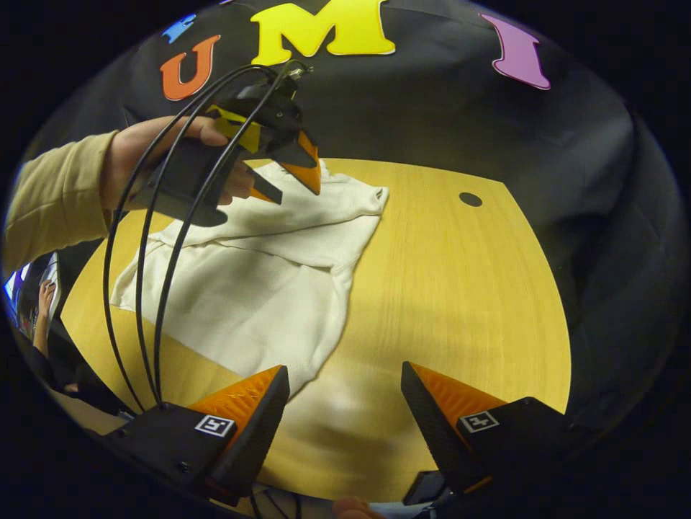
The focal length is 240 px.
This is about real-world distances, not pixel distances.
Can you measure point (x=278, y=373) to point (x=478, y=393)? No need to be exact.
~0.12 m
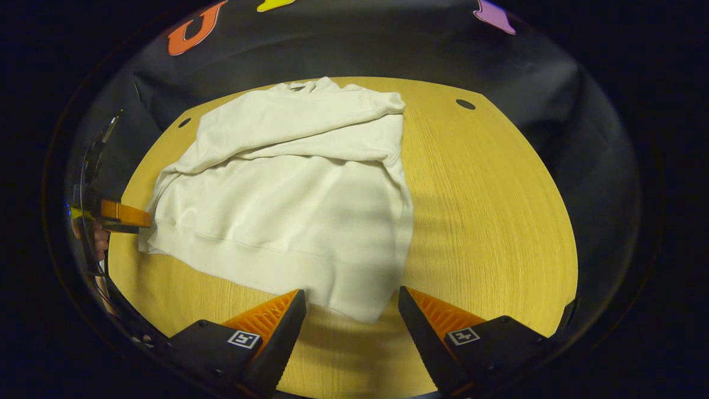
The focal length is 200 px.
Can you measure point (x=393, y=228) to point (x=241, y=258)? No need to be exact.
~0.18 m
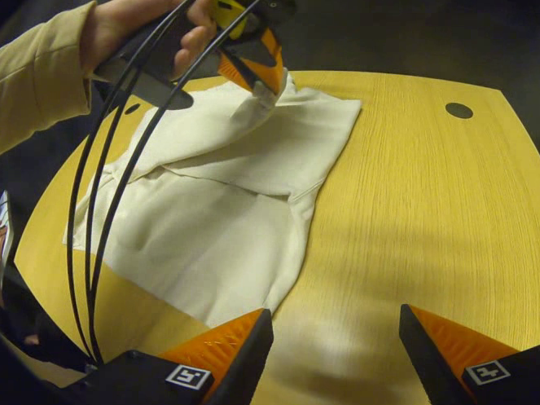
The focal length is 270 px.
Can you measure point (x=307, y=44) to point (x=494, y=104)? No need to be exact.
~0.45 m
